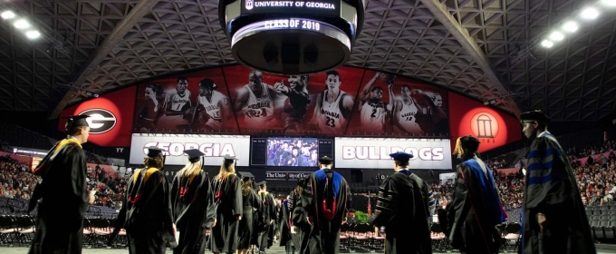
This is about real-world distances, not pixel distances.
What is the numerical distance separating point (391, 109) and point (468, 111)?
20.0 ft

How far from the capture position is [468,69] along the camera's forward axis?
27.3 m

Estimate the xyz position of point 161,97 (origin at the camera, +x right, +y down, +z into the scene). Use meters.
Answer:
(-11.29, -2.27, 29.56)

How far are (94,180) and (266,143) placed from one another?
37.3 ft

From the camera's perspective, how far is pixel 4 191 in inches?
675

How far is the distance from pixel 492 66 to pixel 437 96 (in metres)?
5.43

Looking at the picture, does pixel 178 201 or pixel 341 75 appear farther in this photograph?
pixel 341 75

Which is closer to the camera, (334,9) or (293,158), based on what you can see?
(334,9)

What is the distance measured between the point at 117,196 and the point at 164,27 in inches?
427

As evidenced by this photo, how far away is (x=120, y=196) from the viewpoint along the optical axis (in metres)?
23.5

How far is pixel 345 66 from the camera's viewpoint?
29984mm

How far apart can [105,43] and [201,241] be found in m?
21.6

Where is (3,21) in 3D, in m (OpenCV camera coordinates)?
(-17.27, -5.98, 21.70)

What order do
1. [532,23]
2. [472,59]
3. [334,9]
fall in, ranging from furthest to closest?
[472,59], [532,23], [334,9]

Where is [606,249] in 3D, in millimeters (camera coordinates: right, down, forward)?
(7668, 3153, 9844)

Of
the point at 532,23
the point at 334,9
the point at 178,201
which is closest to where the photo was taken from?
the point at 178,201

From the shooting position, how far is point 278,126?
28.8 metres

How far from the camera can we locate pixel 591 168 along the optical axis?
20.8m

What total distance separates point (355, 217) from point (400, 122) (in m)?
12.8

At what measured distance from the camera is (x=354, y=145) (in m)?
28.2

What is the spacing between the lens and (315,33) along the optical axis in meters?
6.89

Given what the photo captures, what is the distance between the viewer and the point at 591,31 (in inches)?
874

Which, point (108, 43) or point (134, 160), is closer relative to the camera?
point (108, 43)
